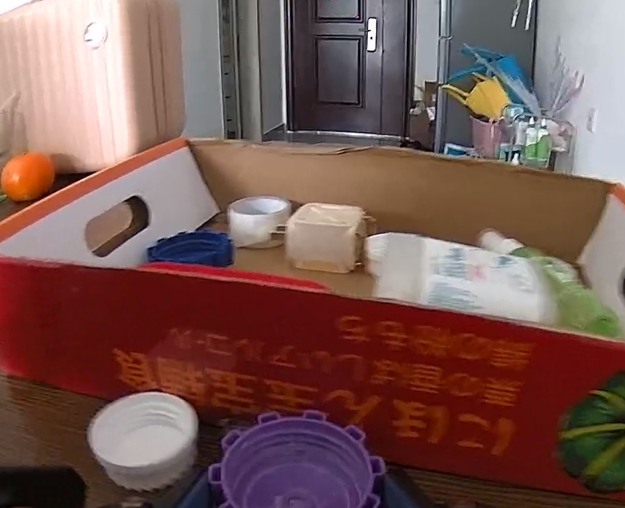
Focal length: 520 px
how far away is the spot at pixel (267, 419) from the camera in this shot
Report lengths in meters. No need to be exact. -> I'd estimate 0.15 m.
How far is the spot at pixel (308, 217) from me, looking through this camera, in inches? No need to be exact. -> Somewhere near 13 in.
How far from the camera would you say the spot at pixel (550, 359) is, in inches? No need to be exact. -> Looks like 6 in.
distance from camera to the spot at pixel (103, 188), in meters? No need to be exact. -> The spot at pixel (103, 188) sits about 0.30 m away.
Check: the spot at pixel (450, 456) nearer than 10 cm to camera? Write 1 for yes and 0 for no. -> 0
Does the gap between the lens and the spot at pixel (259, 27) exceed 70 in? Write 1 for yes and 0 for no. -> 1
